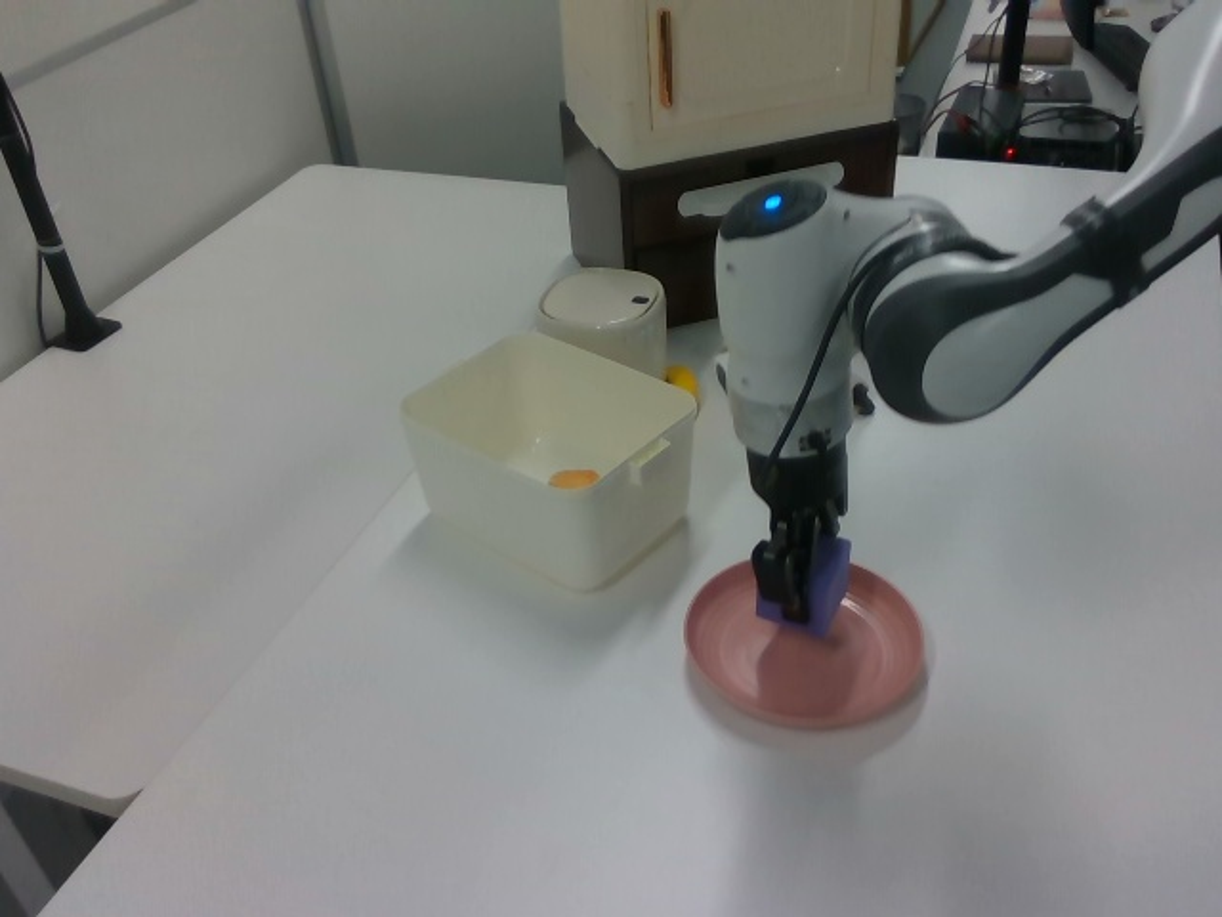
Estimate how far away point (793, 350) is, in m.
0.762
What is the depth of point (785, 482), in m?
0.841
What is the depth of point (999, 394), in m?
0.697
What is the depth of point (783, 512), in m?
0.859
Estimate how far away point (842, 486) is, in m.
0.860
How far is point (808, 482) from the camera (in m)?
0.838
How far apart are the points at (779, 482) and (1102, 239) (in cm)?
27.7
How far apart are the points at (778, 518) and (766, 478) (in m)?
0.036
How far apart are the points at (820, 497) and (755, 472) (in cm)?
5.0
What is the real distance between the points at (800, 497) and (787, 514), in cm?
1.9
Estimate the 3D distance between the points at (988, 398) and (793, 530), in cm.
21.2
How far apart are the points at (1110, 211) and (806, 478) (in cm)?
27.2
